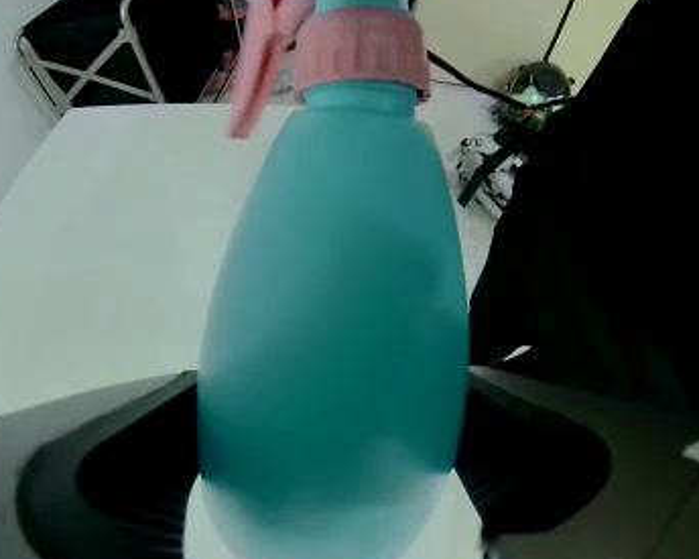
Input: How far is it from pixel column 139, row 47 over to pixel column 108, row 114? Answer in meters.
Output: 0.498 m
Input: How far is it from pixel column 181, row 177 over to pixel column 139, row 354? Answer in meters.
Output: 0.199 m
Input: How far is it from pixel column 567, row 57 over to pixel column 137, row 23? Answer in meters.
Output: 2.053 m
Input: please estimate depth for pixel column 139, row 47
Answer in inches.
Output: 22.9 in
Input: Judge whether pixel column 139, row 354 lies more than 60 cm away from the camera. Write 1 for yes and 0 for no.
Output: 0
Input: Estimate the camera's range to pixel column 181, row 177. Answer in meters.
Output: 0.308 m
